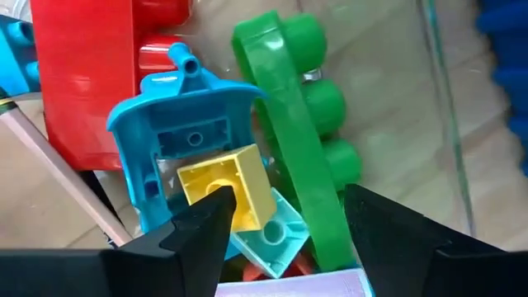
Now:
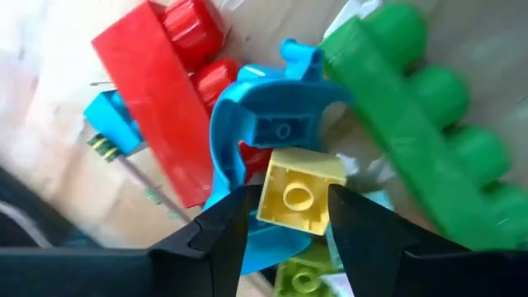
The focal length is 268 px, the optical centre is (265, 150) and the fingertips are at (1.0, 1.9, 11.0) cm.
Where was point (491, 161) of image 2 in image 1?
[349, 171]
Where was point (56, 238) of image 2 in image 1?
out of view
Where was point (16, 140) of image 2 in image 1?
out of view
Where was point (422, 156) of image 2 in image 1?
[306, 162]
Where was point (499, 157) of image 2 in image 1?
[355, 168]
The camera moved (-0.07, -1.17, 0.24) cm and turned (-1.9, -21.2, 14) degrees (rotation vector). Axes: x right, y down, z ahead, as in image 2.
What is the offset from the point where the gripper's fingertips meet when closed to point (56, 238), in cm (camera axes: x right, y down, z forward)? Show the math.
Match in image 1: out of view, so can't triangulate
Estimated depth ≈ 21.1 cm
Right of the camera ≈ -16.7 cm
Down from the camera ≈ 7.0 cm
From the fingertips = (right, down, depth) - fingertips = (-16.7, 7.0, 21.1) - (1.0, 1.9, 11.0) = (-17.7, 5.1, 10.1) cm
Between the fingers? no
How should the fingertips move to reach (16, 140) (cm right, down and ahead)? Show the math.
Match in image 1: out of view, so can't triangulate
Estimated depth ≈ 19.7 cm
Right of the camera ≈ -18.6 cm
Down from the camera ≈ -0.8 cm
From the fingertips = (right, down, depth) - fingertips = (-18.6, -0.8, 19.7) - (1.0, 1.9, 11.0) = (-19.6, -2.7, 8.7) cm
Between the fingers? no
